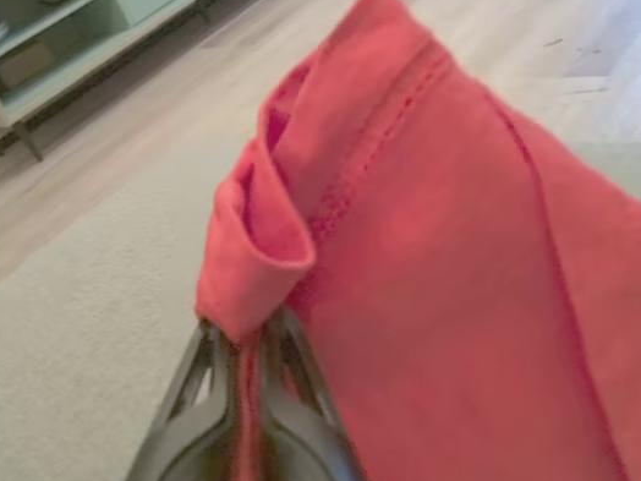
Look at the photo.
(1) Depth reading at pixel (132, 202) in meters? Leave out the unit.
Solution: 0.47
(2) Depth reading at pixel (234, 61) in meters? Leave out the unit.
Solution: 1.92
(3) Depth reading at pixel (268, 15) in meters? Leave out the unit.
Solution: 2.19
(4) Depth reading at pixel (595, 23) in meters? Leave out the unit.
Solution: 1.31
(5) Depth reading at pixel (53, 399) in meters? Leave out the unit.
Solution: 0.30
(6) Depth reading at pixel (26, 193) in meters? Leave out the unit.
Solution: 1.64
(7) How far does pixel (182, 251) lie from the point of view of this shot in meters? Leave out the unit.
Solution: 0.38
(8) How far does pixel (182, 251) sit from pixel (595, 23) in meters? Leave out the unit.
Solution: 1.21
